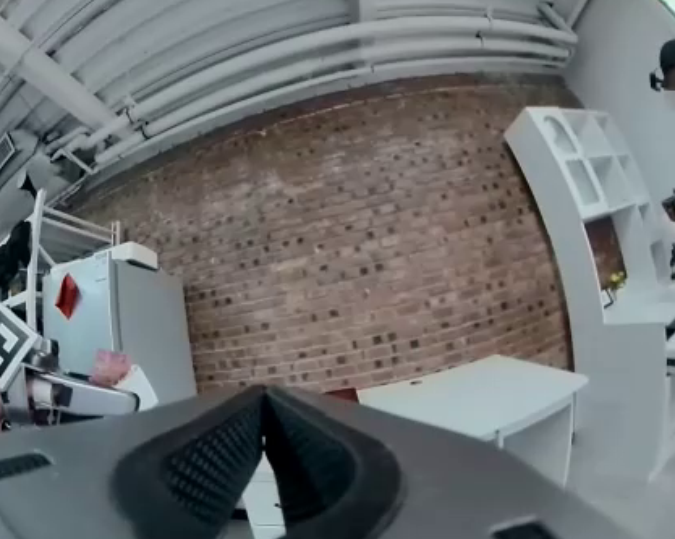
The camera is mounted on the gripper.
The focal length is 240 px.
Question: Locate the flowers and estimate the distance from the camera (inches). Answer none if you can't see it.
Answer: 109,369, 7.1 inches

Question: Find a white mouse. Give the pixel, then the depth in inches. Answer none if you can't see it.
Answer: none

